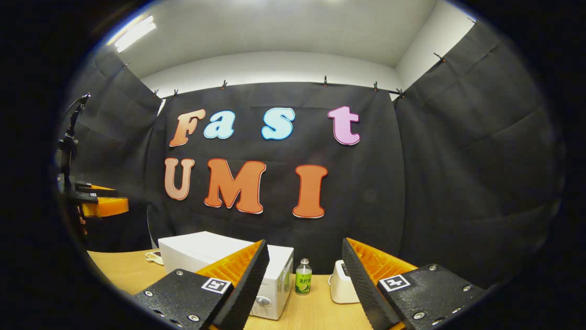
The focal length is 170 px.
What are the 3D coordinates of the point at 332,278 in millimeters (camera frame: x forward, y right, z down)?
(586, 172, 603)

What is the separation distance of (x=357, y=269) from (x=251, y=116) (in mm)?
1033

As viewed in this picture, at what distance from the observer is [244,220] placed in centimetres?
82.9

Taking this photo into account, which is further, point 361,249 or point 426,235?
point 426,235

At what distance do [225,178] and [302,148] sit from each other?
1.540ft

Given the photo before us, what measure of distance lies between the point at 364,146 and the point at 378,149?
0.294 ft

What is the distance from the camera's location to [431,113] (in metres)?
0.655

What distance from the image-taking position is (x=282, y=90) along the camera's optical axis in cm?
102.9

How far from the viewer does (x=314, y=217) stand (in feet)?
2.660

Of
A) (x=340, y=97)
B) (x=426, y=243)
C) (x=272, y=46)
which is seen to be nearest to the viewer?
(x=426, y=243)

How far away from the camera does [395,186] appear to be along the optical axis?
0.796 metres

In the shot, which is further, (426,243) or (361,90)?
(361,90)

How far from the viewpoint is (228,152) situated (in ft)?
3.026

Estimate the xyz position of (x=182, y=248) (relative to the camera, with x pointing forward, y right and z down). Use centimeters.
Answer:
(38.6, -37.2, 30.8)

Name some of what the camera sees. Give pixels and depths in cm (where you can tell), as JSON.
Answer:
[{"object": "wooden table", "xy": [312, 320]}, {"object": "green bottle", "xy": [303, 278], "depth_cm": 51.6}, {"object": "knob", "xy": [263, 301]}, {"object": "microwave", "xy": [275, 283], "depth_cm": 31.6}]

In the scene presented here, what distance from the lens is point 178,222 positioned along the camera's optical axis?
2.755 ft

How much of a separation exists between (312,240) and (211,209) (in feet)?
1.970

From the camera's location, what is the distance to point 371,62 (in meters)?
1.693
